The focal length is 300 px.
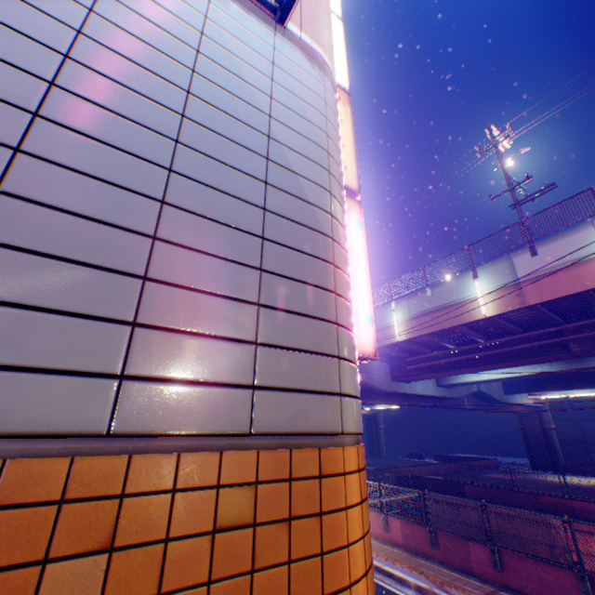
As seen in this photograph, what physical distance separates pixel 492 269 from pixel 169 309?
1581 centimetres

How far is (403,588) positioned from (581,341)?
1254 cm

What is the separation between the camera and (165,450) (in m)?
1.51

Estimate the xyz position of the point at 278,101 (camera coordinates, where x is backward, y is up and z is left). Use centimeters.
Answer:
(-301, 198, 19)

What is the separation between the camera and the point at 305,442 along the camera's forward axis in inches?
76.5

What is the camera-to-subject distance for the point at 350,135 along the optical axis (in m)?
7.12

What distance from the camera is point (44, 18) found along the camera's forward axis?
1.91 meters

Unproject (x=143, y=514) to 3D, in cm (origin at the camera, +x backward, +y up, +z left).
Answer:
(-136, -99, 70)

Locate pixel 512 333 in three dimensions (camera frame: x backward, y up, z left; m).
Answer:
(-15.38, -1.85, -11.13)

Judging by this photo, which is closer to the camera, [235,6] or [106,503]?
[106,503]

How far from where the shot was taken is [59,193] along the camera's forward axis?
1.62 metres

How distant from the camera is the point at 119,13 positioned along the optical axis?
226cm

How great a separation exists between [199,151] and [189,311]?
4.19ft

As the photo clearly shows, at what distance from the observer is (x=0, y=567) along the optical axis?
1.09 metres

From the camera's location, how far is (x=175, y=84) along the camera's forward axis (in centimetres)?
233

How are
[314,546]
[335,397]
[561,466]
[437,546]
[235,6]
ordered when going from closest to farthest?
1. [314,546]
2. [335,397]
3. [235,6]
4. [437,546]
5. [561,466]

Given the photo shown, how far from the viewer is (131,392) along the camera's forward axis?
1492 mm

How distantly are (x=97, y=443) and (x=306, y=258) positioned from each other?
1.80 metres

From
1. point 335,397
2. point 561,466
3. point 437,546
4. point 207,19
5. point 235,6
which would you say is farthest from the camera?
point 561,466

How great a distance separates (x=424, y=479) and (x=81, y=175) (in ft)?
93.0

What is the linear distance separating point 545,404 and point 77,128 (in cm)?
4794

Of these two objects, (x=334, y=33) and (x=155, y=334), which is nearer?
(x=155, y=334)

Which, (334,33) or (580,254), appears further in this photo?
(580,254)
